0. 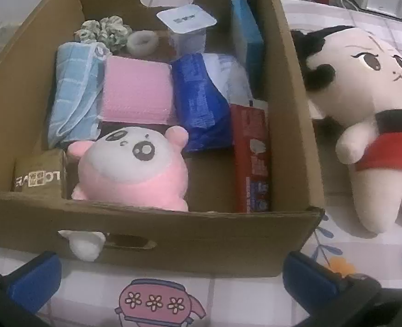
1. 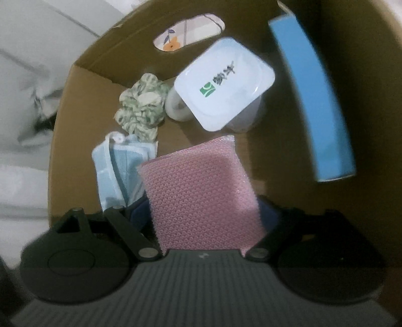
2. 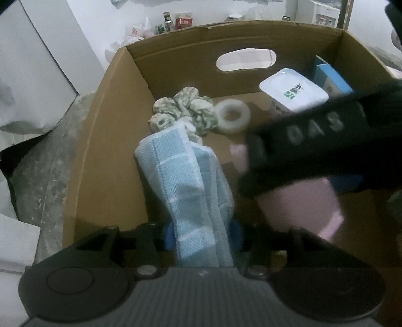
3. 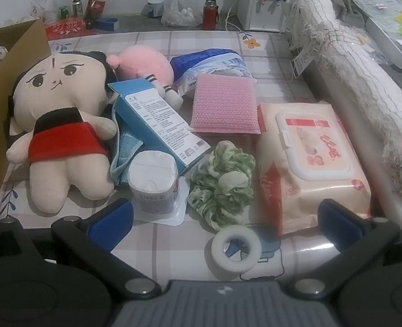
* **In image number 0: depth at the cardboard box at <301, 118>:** 246 millimeters
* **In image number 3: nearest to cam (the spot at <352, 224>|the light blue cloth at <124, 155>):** The spot at <352, 224>
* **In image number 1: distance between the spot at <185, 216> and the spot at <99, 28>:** 1164 millimeters
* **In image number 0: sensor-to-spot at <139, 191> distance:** 259 millimeters
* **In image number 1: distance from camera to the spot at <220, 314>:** 36 millimeters
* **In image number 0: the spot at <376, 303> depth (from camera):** 82 millimeters
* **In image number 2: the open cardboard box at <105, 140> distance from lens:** 124 millimeters
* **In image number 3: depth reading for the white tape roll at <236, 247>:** 256 millimeters
